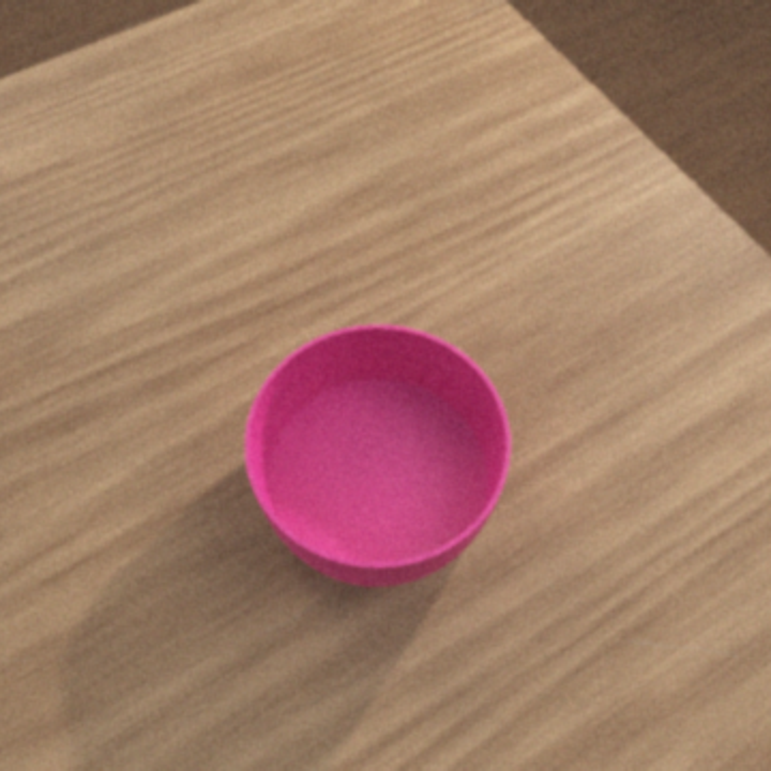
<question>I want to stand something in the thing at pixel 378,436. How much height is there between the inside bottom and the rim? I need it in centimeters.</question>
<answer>3</answer>
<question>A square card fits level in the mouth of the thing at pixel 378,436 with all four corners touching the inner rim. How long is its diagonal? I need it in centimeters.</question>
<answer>8</answer>
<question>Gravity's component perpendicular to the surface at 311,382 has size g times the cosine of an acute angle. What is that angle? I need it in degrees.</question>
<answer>83</answer>
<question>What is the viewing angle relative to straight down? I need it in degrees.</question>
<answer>28</answer>
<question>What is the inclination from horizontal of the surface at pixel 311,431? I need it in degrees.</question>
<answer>0</answer>
